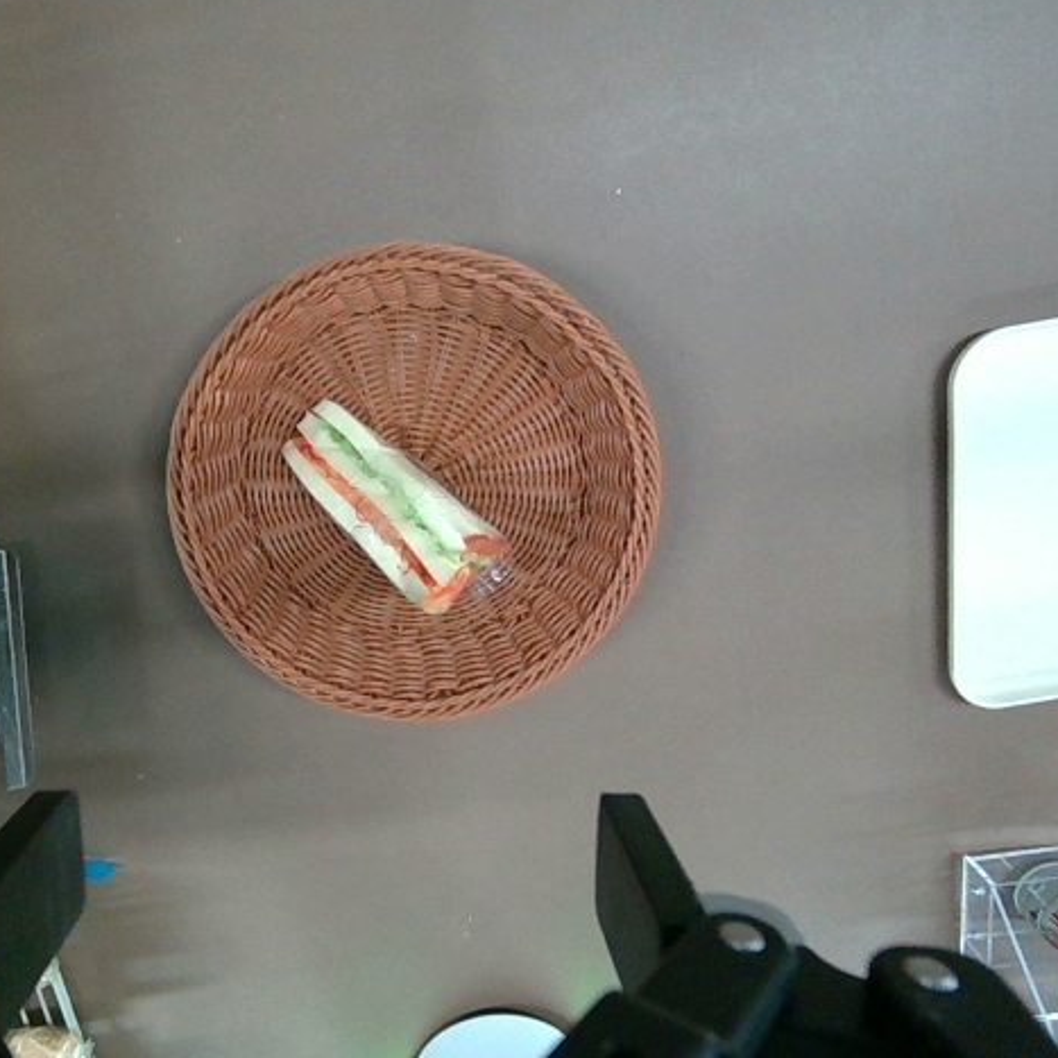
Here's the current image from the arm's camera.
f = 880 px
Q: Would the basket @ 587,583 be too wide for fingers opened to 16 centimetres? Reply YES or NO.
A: YES.
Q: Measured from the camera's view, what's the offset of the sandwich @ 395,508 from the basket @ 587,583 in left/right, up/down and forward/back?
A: Left: 12.0 centimetres; up: 4.6 centimetres; back: 7.2 centimetres.
